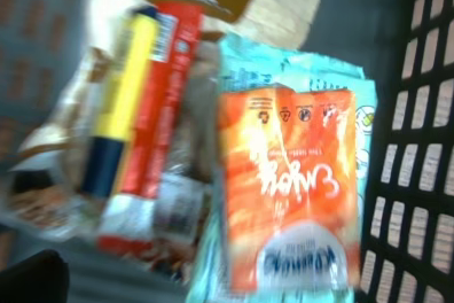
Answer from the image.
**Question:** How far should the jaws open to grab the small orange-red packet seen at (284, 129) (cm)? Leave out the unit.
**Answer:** 5.0

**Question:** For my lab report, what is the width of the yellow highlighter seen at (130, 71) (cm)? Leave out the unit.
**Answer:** 2.1

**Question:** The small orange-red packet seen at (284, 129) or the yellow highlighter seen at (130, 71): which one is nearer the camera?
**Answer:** small orange-red packet

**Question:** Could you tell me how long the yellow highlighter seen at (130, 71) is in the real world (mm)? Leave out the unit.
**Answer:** 120

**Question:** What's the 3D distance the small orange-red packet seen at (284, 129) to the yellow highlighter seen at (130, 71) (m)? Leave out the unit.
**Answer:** 0.126

